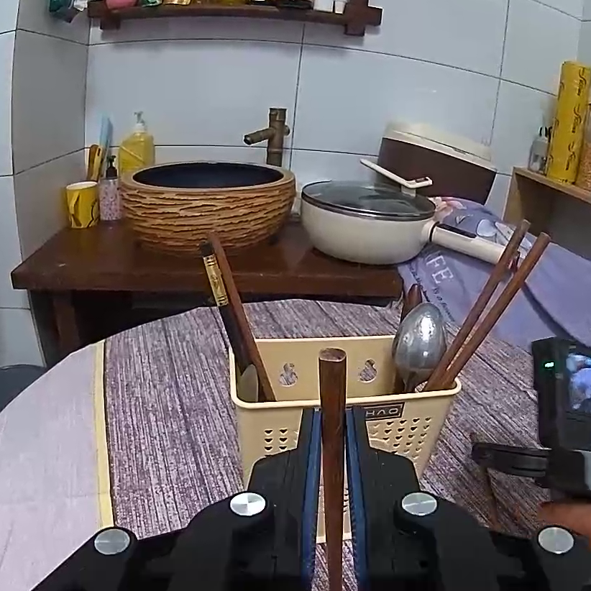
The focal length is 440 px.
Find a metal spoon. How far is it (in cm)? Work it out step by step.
Pixel: (419, 340)
Endpoints: (401, 380), (437, 308)
Size in pixels = √((437 - 401)² + (380 - 308)²) = 80 px
Actual size ≈ 5.6 cm
Depth = focal length · actual size / size in pixels = 440 · 5.6 / 80 = 30.8 cm
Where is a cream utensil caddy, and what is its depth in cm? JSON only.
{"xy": [414, 436], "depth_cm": 28.1}
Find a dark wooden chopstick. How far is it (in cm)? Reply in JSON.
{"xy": [334, 512], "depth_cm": 13.7}
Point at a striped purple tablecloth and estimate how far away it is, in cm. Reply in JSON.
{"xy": [178, 397], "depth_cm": 45.8}
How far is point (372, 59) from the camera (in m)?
1.076
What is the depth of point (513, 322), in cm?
80.0
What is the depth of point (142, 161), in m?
1.031
